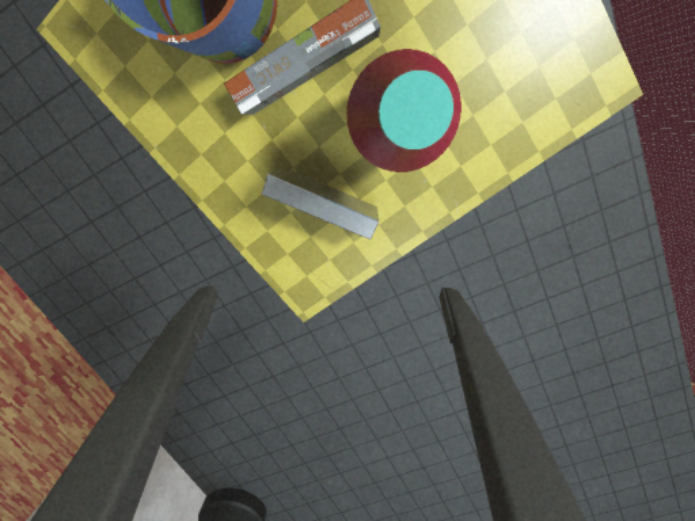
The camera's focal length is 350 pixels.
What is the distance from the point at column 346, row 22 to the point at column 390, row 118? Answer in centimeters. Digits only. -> 15.4
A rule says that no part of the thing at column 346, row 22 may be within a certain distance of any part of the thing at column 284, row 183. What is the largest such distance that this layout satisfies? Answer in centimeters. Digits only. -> 4.9
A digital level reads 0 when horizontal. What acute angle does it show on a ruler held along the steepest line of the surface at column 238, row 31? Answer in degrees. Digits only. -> 90
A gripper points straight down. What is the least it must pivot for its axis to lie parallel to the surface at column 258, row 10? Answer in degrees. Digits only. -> 0
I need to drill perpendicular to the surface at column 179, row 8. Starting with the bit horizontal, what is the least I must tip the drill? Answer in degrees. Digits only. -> 90
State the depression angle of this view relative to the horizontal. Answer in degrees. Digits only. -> 69
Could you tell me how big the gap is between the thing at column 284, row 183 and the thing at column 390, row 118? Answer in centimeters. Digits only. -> 4.3
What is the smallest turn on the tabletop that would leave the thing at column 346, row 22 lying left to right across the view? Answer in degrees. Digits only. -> 28
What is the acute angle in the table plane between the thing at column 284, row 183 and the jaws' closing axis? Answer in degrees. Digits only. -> 23
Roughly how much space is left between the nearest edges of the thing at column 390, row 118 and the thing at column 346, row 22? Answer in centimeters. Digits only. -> 2.6
